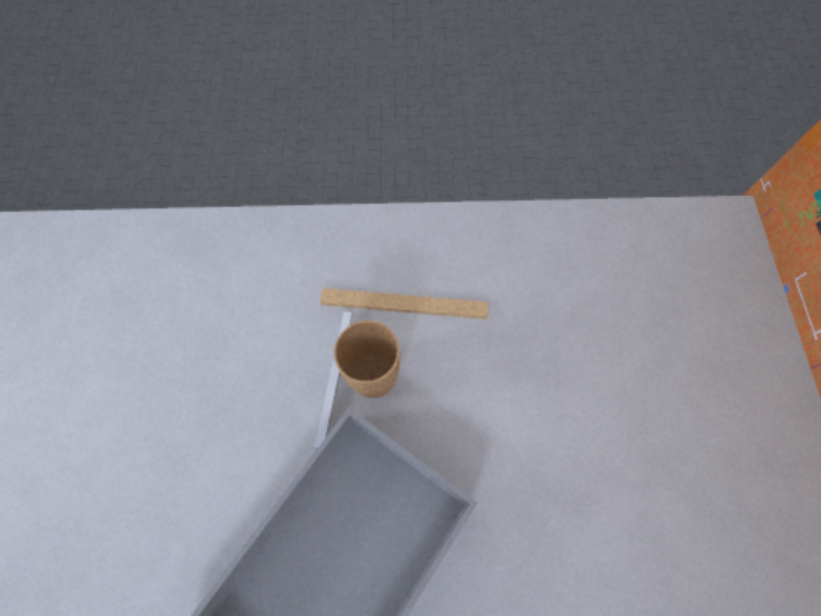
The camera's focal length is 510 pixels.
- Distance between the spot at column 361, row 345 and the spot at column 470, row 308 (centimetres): 14 cm
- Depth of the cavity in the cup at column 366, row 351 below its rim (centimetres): 9 cm
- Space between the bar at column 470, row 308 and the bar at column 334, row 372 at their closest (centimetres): 1 cm
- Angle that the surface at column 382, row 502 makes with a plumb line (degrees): 90 degrees
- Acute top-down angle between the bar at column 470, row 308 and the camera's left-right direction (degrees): 6 degrees
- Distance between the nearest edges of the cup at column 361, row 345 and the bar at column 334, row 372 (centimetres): 1 cm
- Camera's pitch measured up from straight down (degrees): 23 degrees
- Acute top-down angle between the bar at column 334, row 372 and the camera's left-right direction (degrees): 81 degrees
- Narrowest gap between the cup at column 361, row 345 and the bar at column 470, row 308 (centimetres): 5 cm
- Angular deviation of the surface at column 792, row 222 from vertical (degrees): 0 degrees
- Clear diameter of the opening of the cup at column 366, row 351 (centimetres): 6 cm
